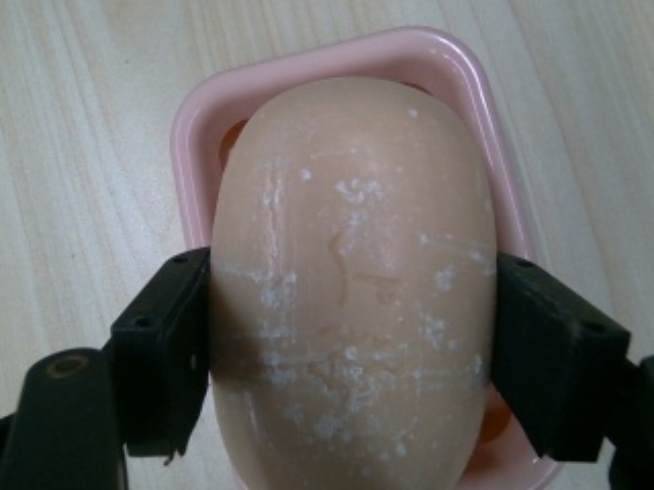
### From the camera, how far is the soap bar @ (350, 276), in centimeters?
Maybe 6.8 centimeters.

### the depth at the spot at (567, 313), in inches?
Somewhere near 2.8 inches.

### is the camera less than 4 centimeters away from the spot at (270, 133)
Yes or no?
No

